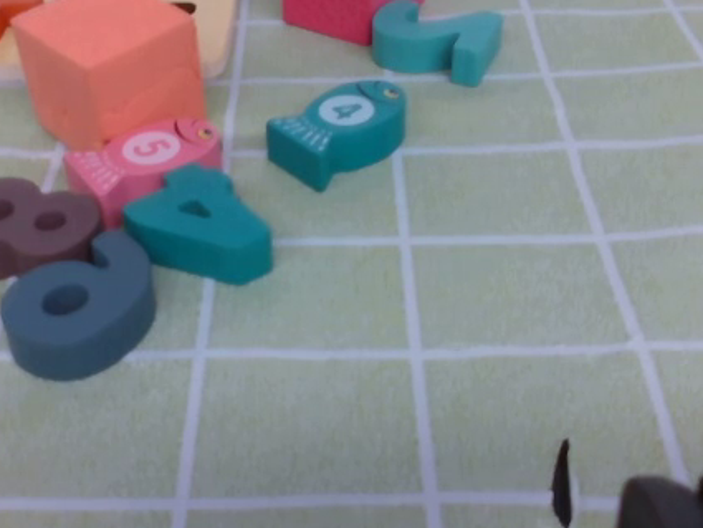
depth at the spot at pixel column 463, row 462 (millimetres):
206
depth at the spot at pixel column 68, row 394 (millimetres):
218
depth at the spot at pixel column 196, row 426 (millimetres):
212
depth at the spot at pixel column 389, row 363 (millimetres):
227
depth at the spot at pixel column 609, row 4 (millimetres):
362
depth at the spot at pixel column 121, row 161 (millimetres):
262
